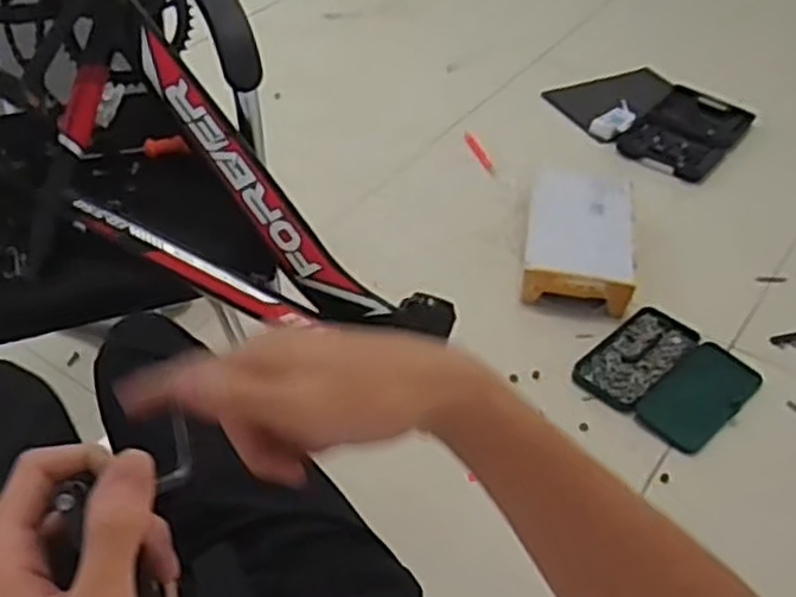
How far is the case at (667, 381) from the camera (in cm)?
139.8
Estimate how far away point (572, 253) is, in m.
1.520
